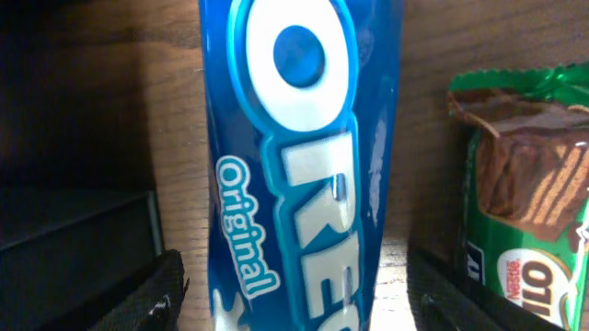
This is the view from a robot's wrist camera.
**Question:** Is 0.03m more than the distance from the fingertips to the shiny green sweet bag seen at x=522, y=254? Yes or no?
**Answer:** No.

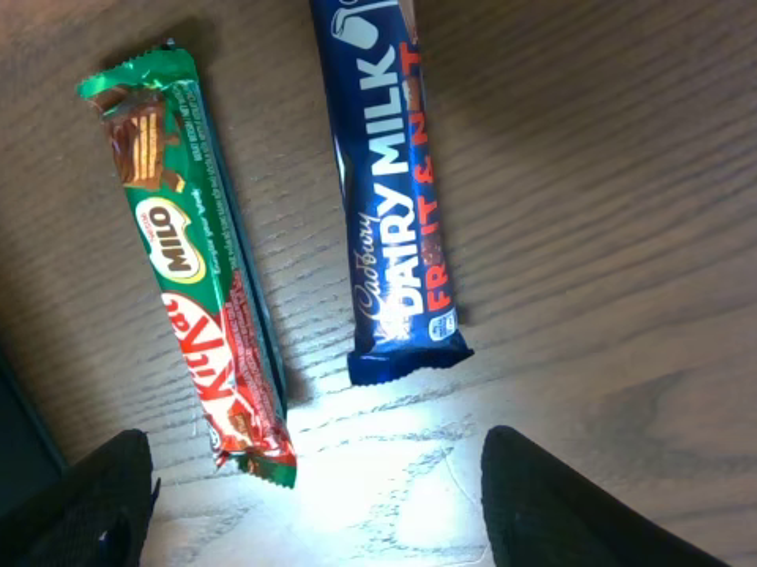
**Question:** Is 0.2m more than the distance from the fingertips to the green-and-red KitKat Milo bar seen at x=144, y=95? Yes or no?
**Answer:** Yes.

